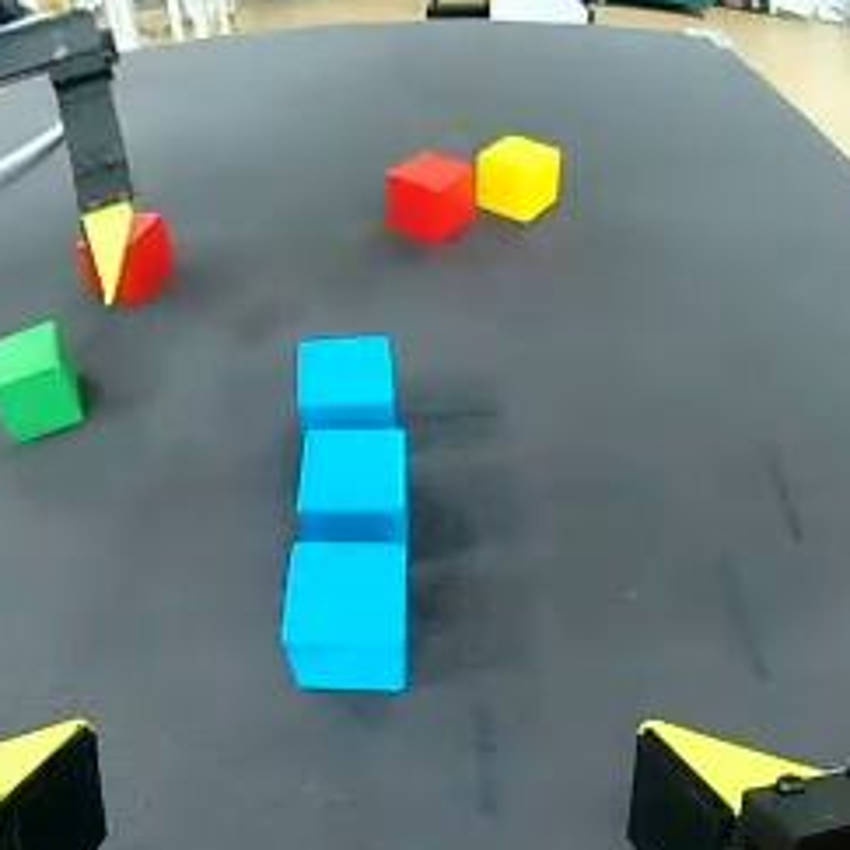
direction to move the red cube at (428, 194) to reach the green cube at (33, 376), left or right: left
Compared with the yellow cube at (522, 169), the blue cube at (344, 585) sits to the left in the photo.
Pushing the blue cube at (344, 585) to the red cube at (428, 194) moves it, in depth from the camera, farther
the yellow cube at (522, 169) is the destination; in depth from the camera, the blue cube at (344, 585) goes farther
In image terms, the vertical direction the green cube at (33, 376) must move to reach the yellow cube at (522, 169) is up.
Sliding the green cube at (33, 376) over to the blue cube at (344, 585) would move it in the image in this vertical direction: down.
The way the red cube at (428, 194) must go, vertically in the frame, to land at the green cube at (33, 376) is down.
